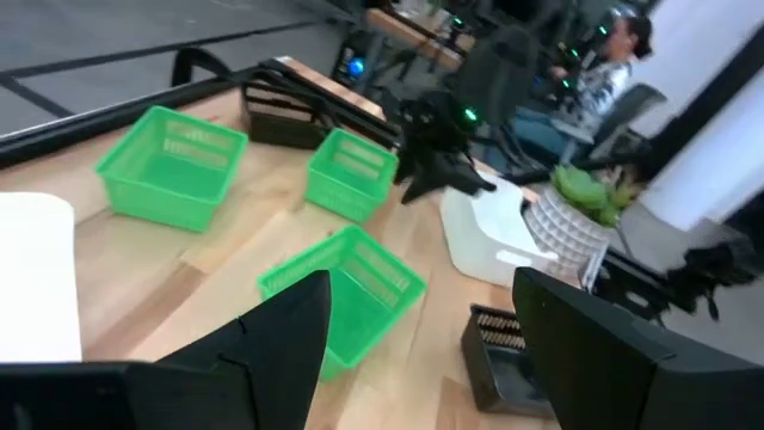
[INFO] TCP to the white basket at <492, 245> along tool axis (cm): 39.2
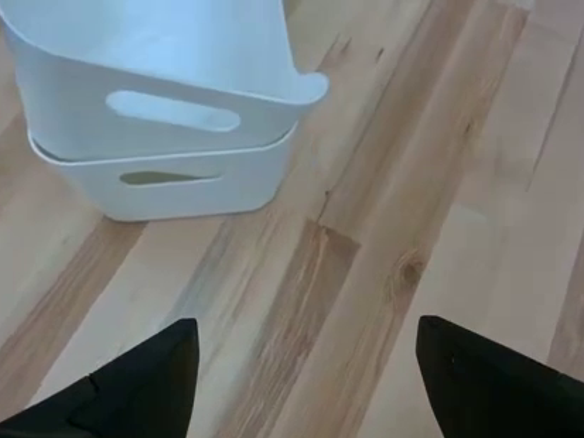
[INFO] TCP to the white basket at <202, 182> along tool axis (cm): 16.6
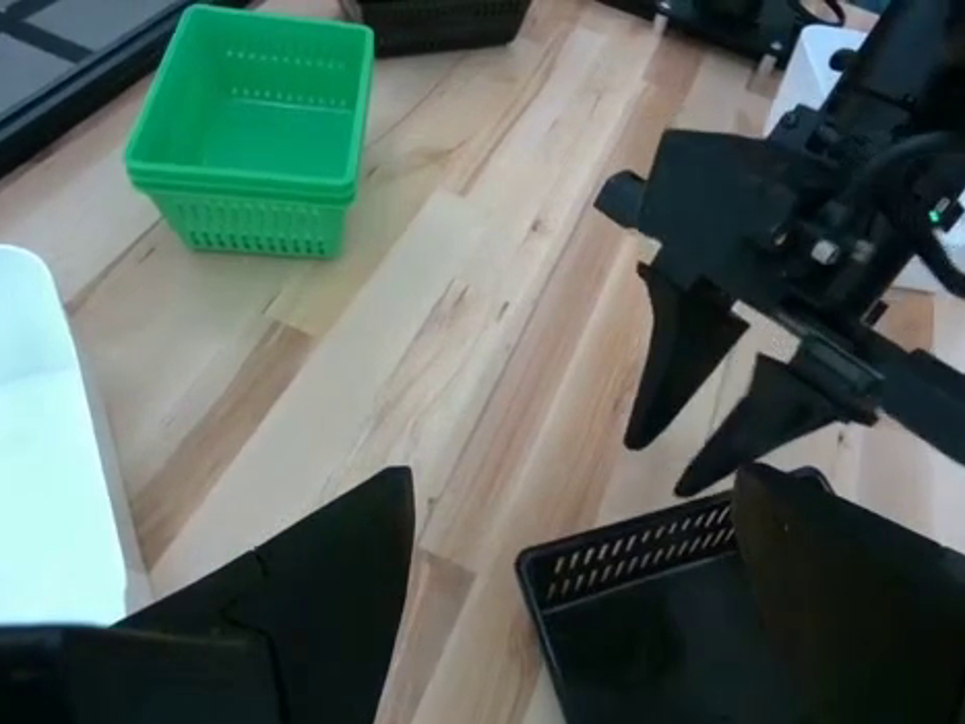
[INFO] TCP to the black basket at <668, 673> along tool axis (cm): 14.6
